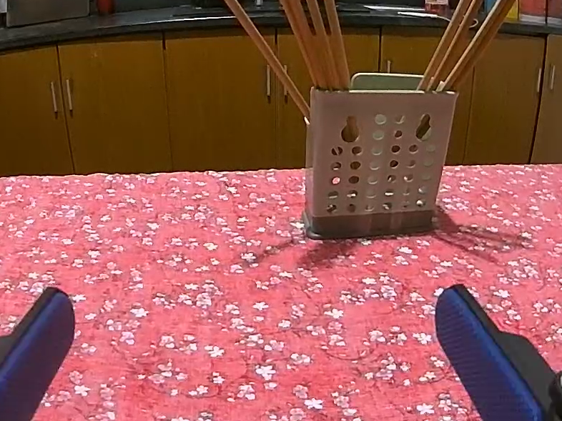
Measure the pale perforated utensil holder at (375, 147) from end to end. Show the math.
Real size ≈ 15.5 cm
Edge pixels: (377, 235), (383, 74)
Apparent size = √((383 − 377)² + (235 − 74)²) = 161 px
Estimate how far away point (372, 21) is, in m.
1.445
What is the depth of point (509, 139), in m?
1.676
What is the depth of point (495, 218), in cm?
43.1
